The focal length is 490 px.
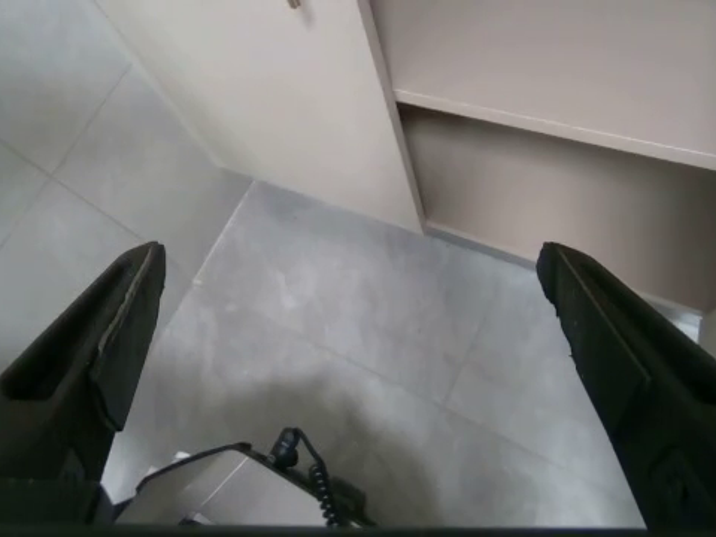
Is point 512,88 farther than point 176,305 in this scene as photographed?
No

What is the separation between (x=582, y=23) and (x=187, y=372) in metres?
0.830

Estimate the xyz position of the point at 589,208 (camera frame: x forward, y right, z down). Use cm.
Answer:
(71.4, 32.4, -8.5)

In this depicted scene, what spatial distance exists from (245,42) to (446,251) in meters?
0.498

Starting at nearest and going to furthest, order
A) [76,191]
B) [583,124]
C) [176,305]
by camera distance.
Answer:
[583,124], [76,191], [176,305]

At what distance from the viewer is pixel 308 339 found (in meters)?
0.880

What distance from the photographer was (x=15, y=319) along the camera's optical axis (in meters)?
0.693

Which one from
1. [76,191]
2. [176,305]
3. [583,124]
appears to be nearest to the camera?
[583,124]

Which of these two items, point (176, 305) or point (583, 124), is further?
point (176, 305)

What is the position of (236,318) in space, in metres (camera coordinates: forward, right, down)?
(0.936, -0.237, 0.097)

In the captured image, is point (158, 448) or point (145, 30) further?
point (158, 448)

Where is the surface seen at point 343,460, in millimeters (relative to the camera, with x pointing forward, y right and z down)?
(793, -24, 311)

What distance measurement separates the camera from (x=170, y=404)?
0.916 metres

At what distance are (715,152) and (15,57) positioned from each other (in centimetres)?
73.6

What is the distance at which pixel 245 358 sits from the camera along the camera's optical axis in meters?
0.902

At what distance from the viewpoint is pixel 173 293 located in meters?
0.957

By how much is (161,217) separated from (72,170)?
7.61 inches

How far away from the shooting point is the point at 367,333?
85.5 centimetres

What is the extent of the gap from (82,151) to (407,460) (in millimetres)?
673

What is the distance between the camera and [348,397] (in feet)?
2.711

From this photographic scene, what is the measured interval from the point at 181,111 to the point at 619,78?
60.6 cm

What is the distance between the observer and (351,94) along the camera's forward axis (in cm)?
52.8

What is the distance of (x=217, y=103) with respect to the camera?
0.685 metres
